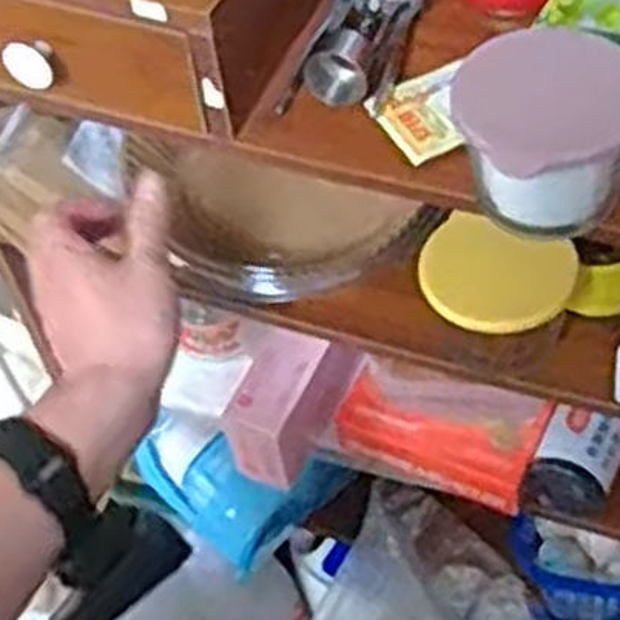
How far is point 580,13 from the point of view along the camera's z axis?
1.979 ft

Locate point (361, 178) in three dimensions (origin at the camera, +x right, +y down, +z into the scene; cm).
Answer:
(2.8, -7.0, 63.0)

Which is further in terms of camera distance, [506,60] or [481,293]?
[481,293]

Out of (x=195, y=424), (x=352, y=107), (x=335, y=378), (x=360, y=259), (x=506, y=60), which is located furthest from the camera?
(x=195, y=424)

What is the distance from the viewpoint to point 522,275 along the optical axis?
2.283 ft

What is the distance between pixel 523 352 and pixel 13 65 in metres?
0.343

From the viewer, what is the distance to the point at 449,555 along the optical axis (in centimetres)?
95.8

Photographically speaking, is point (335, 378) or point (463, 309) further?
point (335, 378)

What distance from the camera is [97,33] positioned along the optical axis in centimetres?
65.3

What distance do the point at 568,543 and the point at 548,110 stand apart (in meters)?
0.481

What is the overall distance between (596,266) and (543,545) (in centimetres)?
29.3

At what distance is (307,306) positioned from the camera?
0.765 meters

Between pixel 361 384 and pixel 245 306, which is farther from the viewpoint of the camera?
pixel 361 384

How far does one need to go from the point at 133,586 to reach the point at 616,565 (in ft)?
1.468

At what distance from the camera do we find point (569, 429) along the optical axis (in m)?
0.827

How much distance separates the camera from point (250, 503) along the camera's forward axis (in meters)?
0.975

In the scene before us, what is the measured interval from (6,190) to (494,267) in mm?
319

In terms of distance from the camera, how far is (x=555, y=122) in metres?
0.546

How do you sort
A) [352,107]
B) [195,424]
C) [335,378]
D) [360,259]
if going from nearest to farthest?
[352,107], [360,259], [335,378], [195,424]

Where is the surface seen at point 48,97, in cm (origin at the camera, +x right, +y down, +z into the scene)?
(-14.4, -11.8, 67.5)

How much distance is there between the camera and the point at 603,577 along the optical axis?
2.949ft

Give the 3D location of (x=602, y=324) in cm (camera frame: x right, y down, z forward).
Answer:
(18.8, 1.0, 75.5)

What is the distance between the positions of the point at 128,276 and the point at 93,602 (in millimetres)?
175
